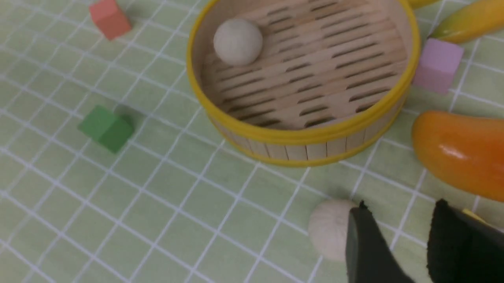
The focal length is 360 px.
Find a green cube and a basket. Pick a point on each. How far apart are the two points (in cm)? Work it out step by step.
Green cube: pixel (102, 126), depth ≈ 37.8 cm
Basket: pixel (301, 107), depth ≈ 34.6 cm
Gap across the image ≈ 20.7 cm
Depth gap = 37.8 - 34.6 = 3.2 cm
Straight-line distance = √(gap across the image² + depth gap²) = √(20.7² + 3.2²) = 20.9 cm
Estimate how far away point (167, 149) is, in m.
0.390
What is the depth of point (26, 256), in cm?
36.6
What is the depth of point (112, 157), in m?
0.400
